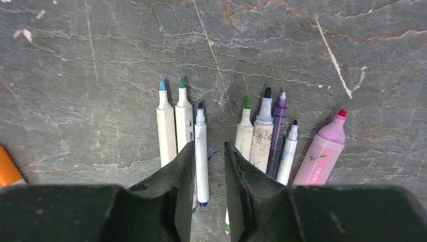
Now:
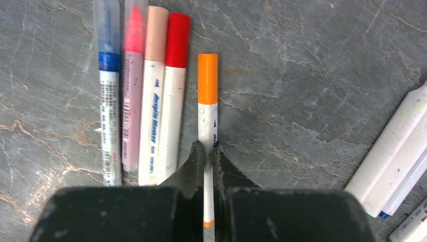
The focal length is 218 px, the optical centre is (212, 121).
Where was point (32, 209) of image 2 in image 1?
out of view
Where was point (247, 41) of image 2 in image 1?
[20, 124]
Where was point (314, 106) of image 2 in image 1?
[100, 146]
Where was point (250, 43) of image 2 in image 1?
[22, 125]
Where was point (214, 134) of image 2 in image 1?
hidden
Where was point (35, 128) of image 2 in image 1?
out of view
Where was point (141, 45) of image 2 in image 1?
out of view
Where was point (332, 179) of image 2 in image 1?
hidden
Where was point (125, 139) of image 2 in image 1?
out of view
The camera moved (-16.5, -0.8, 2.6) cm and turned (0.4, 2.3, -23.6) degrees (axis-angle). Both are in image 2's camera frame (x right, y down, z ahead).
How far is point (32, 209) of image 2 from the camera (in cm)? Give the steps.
In image 1: out of view, so can't triangulate
Estimated depth ≈ 17.5 cm
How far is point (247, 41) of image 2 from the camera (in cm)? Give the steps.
In image 1: (20, 124)
Lens distortion: small
With the camera's turn undone = (20, 124) rotated by (-0.4, -2.3, 23.6) degrees = (20, 44)
Parallax in x = 20 - 247 = -227 px
Pixels from centre = 20 - 212 = -192 px
Depth = (focal length * move right - pixels from centre * move ahead) / parallax = (218 * (-16.5) - (-192) * 2.6) / (-227) = (-3597 - (-499.2)) / (-227) = -3097.8 / (-227) = 13.6 cm
